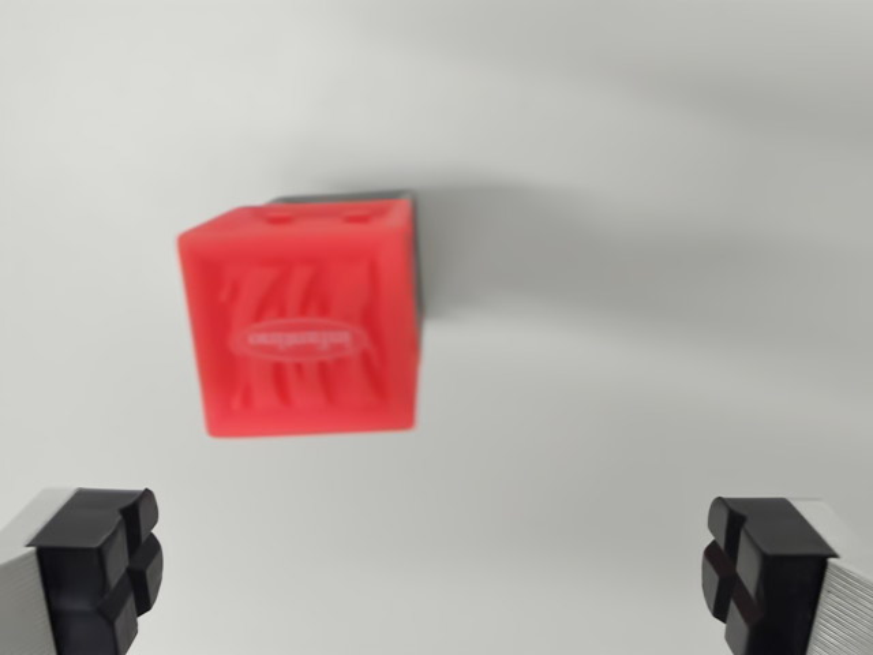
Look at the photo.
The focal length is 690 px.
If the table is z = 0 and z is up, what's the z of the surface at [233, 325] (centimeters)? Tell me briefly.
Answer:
Its height is 10.6 centimetres.
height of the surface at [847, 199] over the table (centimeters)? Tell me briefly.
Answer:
It's 0.0 centimetres up.
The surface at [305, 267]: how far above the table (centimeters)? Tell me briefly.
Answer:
Its height is 10.5 centimetres.
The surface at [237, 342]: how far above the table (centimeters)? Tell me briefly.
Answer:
It's 10.6 centimetres up.
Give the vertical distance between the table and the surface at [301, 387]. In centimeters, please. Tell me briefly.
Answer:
Its height is 10.6 centimetres.
